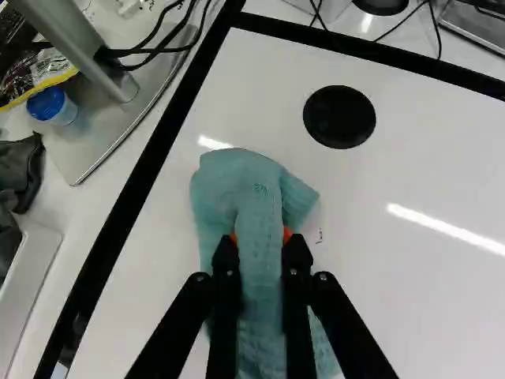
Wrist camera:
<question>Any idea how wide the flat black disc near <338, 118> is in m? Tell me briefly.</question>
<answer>Around 0.090 meters across.</answer>
